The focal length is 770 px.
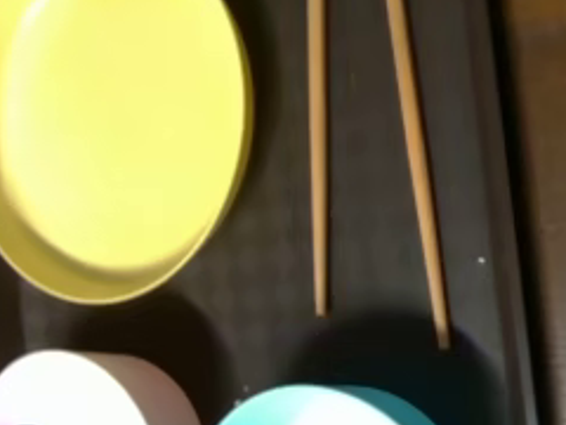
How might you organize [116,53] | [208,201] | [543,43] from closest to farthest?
1. [543,43]
2. [208,201]
3. [116,53]

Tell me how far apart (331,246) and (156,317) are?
10.6 cm

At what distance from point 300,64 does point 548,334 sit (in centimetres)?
15.9

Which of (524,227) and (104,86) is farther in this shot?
(104,86)

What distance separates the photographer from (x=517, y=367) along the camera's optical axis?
0.963ft

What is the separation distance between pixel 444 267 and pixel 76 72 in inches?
8.69

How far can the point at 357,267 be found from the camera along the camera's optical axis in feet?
1.09

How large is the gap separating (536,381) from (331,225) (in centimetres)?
11.1

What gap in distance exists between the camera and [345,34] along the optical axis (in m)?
0.33

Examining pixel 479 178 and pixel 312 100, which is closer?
pixel 479 178

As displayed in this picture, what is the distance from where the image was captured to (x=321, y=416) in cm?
33.8

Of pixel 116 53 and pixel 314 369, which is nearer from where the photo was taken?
pixel 314 369

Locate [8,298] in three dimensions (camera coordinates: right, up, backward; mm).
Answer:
(-147, -47, -451)

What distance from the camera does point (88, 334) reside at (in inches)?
16.55

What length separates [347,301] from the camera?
33.7cm

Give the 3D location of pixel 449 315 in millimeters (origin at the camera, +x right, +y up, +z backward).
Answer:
(69, -43, -311)

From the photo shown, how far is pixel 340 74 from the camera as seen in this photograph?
0.34m

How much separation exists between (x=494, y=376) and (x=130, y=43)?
0.24 metres

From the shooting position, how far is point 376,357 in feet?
1.08

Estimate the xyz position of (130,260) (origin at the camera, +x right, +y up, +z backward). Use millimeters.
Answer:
(-73, -24, -400)

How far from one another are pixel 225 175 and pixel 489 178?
5.01 inches

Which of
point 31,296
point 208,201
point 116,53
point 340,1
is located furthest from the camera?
point 31,296

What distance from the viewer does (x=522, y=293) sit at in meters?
0.29
